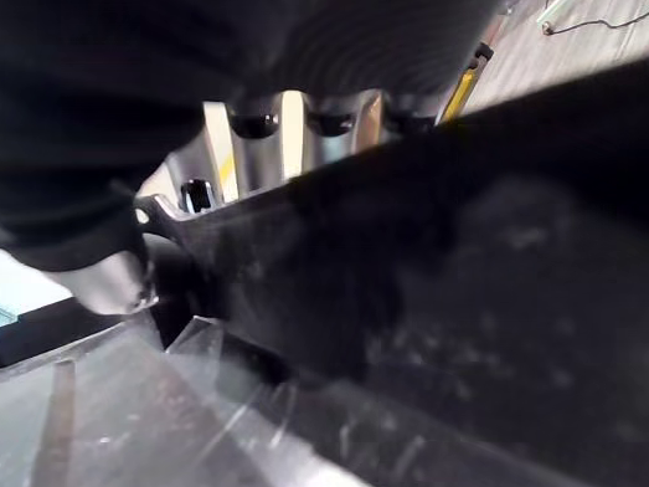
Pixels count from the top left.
Operator: Between the surface at (488, 456) and the surface at (560, 459), how far is it?
A: 22 mm B: 12 mm
Robot: B
Operator: What distance is there between the surface at (129, 464) and the surface at (197, 143)?
A: 51 mm B: 103 mm
Robot: B
Operator: Less than 200 mm from the camera: is that where the surface at (325, 244) is?
A: Yes B: No
Robot: A
Operator: Tell which is farther away: the surface at (129, 464) or the surface at (488, 470).
A: the surface at (129, 464) B: the surface at (488, 470)
Robot: A
Operator: Distance from camera: which is greater, the surface at (197, 143) or the surface at (488, 456)?
A: the surface at (197, 143) B: the surface at (488, 456)
Robot: A
Operator: Based on this photo, what's the distance between the surface at (330, 286) and the surface at (488, 470)?
A: 221 mm B: 130 mm C: 45 mm D: 76 mm
Robot: C
